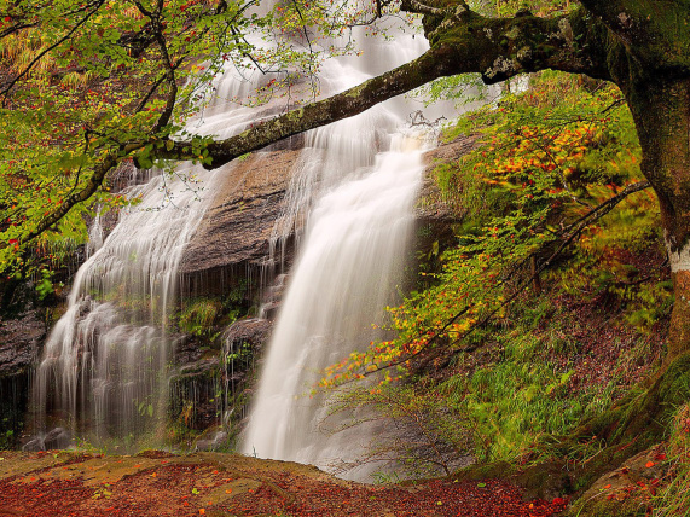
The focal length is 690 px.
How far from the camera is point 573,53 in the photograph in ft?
14.2

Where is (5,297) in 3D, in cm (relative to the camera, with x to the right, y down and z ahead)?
(-283, 32, 603)

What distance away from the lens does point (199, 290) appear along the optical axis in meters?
11.5

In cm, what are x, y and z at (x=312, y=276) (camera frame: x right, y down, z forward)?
(-46, 25, 1027)

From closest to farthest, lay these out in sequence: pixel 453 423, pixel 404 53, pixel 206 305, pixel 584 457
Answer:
pixel 584 457 → pixel 453 423 → pixel 206 305 → pixel 404 53

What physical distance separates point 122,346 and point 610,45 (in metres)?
9.81

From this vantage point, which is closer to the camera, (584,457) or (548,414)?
(584,457)

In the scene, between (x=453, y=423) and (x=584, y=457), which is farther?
(x=453, y=423)

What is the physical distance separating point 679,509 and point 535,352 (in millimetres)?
4719

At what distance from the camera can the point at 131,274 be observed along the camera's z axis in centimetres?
1236

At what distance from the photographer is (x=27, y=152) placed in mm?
4838

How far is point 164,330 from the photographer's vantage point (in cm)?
1164

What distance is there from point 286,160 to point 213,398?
14.5ft

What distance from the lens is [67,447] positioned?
11995mm

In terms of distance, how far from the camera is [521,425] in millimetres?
6791

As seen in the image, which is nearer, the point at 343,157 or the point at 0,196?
the point at 0,196

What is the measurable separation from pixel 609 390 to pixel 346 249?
182 inches

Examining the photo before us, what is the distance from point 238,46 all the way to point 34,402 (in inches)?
375

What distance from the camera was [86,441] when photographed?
12.0 m

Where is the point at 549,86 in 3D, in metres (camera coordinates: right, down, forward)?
(2.93, -2.47, 9.48)

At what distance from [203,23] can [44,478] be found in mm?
4146

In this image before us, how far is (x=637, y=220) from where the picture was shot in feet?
24.5

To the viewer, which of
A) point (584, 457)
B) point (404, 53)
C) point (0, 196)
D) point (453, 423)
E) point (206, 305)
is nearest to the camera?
point (584, 457)
